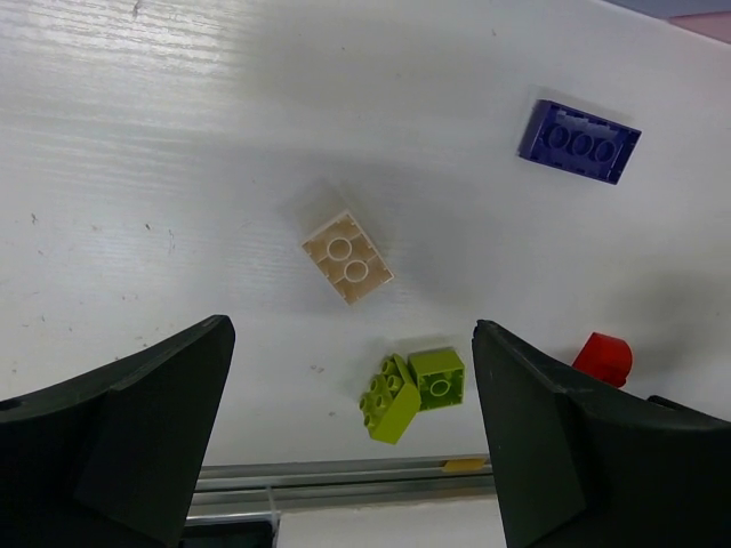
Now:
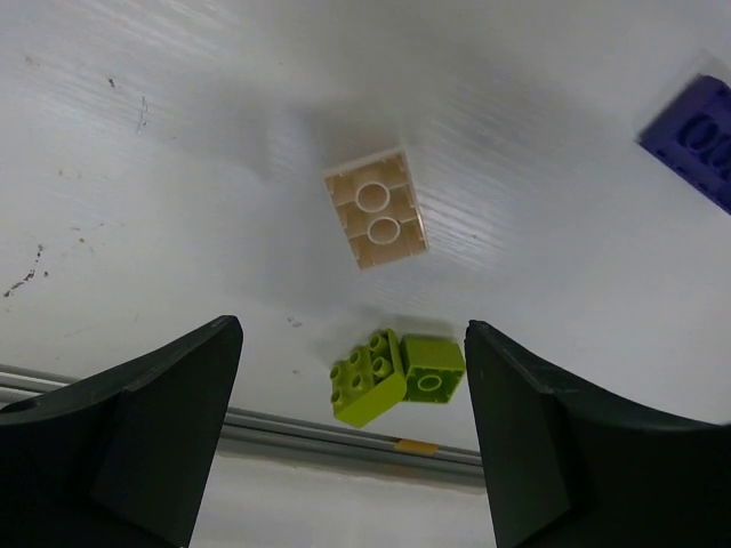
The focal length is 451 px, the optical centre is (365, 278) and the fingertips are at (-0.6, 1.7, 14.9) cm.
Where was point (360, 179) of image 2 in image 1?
[327, 239]
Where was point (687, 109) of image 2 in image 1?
[538, 123]
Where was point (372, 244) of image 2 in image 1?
[351, 283]
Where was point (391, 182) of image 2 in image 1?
[350, 235]
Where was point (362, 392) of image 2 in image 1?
[385, 408]
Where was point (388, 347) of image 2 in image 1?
[396, 366]
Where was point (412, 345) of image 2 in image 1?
[416, 360]
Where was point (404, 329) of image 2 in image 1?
[407, 350]
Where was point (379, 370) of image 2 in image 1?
[393, 385]
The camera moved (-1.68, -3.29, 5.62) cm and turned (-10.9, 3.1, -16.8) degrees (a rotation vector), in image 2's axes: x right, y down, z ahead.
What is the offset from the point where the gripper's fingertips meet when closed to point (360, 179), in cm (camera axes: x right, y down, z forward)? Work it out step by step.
Match in image 1: (327, 239)
Lens distortion: small
Without the rotation = (327, 239) rotated by (10.9, -3.1, 16.8) degrees = (327, 137)
Shift in y = 137 - 179 = -42 px
Pixels from centre = 137 - 278 = -141 px
Depth = (focal length * move down - pixels from centre * move ahead) / shift = (451 * (-3.29) - (-141) * 5.62) / (-42) = (-1483.79 - (-792.42)) / (-42) = -691.37 / (-42) = 16.5 cm
Right of the camera = (x - centre x) * depth / focal length = (360 - 365) * 16.5 / 451 = -0.2 cm
Down from the camera = (y - centre y) * depth / focal length = (179 - 278) * 16.5 / 451 = -3.6 cm
Offset = (right, down, depth) - fingertips = (-0.2, -3.6, 16.5) - (-0.6, 1.7, 14.9) = (0.4, -5.3, 1.6) cm
Between the fingers? no
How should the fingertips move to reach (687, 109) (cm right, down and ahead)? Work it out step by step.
Match in image 1: (538, 123)
Lens distortion: small
Without the rotation = (538, 123) rotated by (10.9, -3.1, 16.8) degrees = (575, 84)
Shift in x = 575 - 687 = -112 px
Pixels from centre = 575 - 365 = 210 px
Depth = (focal length * move right - pixels from centre * move ahead) / shift = (451 * (-1.68) - 210 * 5.62) / (-112) = (-757.68 - 1180.2) / (-112) = -1937.88 / (-112) = 17.3 cm
Right of the camera ≈ 12.5 cm
Down from the camera ≈ -6.6 cm
Offset = (right, down, depth) - fingertips = (12.5, -6.6, 17.3) - (-0.6, 1.7, 14.9) = (13.1, -8.3, 2.4) cm
Between the fingers? no
